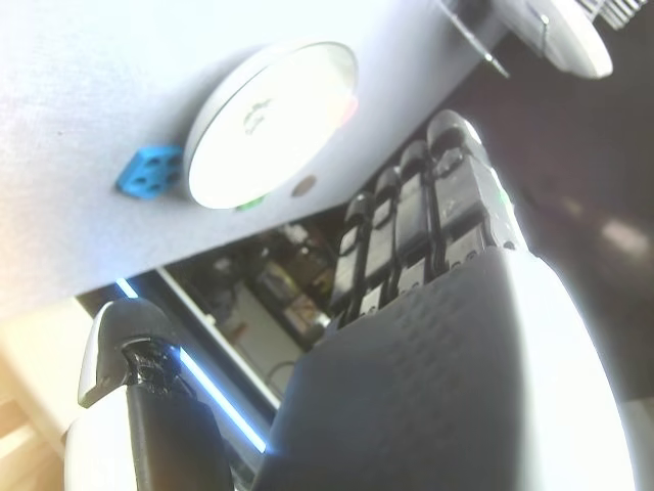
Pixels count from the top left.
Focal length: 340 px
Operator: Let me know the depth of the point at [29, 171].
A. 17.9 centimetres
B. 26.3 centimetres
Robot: A. 17.9 centimetres
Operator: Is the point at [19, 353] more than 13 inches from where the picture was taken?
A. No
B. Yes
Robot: B. Yes
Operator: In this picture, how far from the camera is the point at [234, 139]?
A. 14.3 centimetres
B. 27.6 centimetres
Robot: B. 27.6 centimetres
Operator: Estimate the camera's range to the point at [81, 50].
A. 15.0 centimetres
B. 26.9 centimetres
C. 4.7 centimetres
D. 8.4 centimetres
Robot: A. 15.0 centimetres
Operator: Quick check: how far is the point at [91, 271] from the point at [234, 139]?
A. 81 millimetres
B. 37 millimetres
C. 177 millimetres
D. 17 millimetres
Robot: C. 177 millimetres
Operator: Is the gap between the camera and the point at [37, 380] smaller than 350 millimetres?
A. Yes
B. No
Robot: B. No
